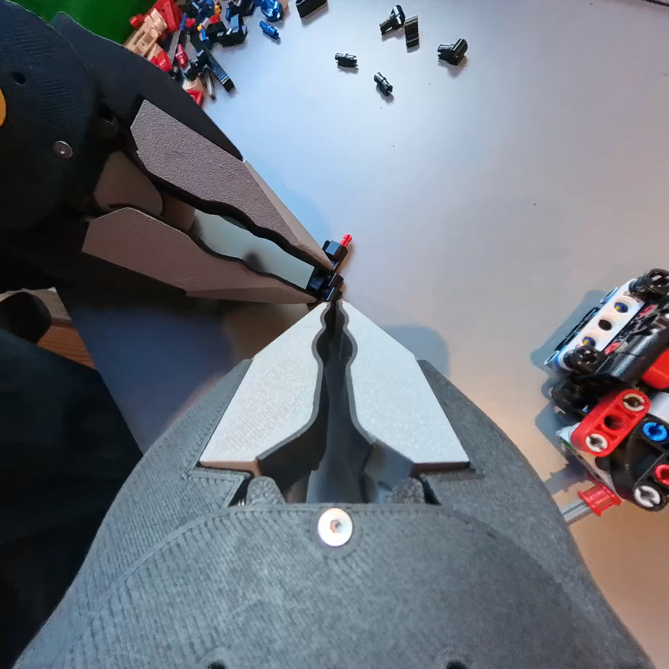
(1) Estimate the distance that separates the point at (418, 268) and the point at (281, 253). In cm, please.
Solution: The point at (418, 268) and the point at (281, 253) are 8.5 centimeters apart.
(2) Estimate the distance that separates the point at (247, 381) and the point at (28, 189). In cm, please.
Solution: The point at (247, 381) and the point at (28, 189) are 11.0 centimeters apart.
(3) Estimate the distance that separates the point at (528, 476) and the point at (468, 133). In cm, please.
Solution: The point at (528, 476) and the point at (468, 133) are 16.9 centimeters apart.
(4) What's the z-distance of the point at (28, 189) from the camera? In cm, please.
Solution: The point at (28, 189) lies at roughly 10.3 centimeters from the camera.
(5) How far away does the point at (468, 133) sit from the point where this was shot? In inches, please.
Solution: From the viewpoint of this photo, the point at (468, 133) is 6.0 inches away.
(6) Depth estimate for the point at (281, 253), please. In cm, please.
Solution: Seen from the camera, the point at (281, 253) lies at a depth of 17.7 centimeters.
